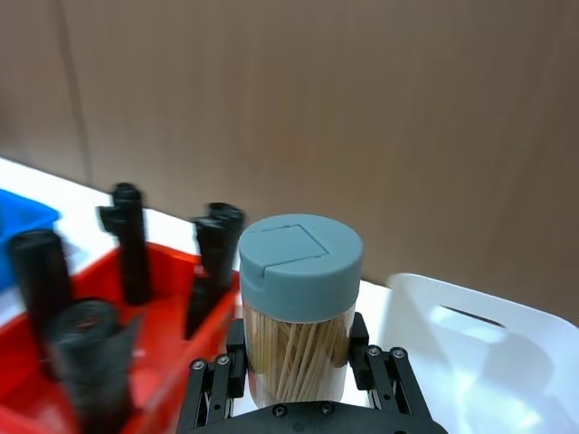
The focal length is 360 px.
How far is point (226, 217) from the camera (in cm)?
36.8
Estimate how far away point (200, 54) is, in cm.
51.1
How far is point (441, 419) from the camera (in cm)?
37.5
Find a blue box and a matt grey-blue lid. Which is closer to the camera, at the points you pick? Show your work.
Blue box: pixel (23, 214), depth ≈ 53.0 cm
Matt grey-blue lid: pixel (300, 268), depth ≈ 11.1 cm
Comparison: 11.1 < 53.0
Closer to the camera: matt grey-blue lid
